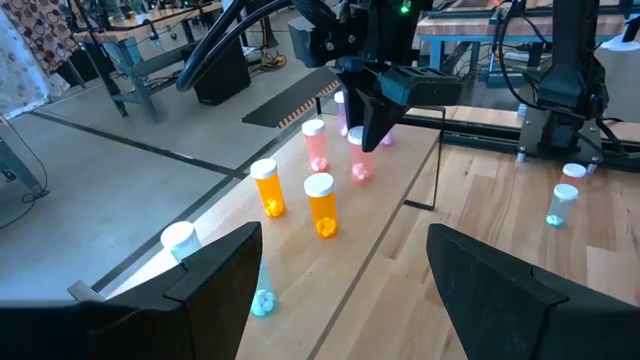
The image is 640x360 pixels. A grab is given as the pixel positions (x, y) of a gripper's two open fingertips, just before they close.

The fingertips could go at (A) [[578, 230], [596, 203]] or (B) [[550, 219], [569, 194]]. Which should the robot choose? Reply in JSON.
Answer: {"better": "B", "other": "misses"}

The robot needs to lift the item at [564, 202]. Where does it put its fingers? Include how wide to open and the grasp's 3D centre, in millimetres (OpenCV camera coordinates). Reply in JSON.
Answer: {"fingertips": [[541, 200], [580, 211]], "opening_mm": 48, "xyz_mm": [342, 34, 460]}

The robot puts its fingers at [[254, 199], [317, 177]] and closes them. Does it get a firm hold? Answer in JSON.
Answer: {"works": false, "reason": "blocked"}

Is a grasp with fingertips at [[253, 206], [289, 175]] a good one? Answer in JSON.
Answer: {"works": true}

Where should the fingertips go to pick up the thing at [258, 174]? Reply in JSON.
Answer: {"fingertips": [[254, 182], [287, 196]]}

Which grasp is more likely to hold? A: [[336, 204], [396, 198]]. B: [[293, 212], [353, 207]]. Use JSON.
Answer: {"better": "B", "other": "finger_hits_object"}

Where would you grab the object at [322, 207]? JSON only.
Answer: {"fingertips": [[298, 212], [347, 203]]}

